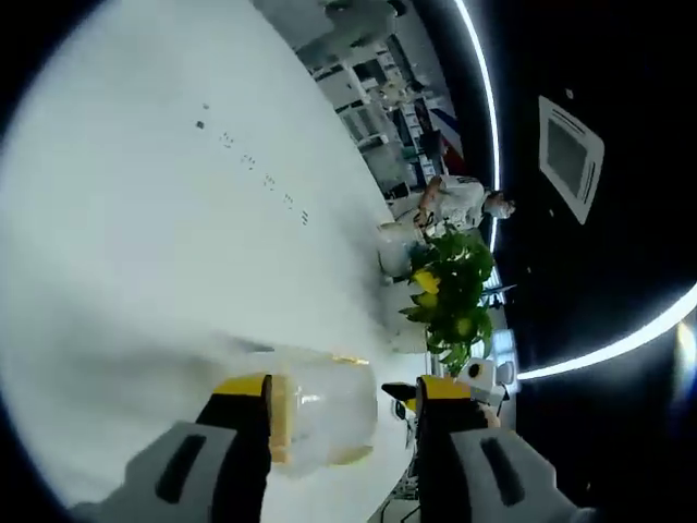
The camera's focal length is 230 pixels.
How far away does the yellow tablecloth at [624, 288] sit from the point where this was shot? I can't answer that: there isn't a yellow tablecloth in the photo.
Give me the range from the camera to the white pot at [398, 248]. Looks like 0.669 meters.
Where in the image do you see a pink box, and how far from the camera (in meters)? This image doesn't seem to have a pink box in it.
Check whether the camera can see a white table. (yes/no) yes
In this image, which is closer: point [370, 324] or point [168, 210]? Point [168, 210], I think.
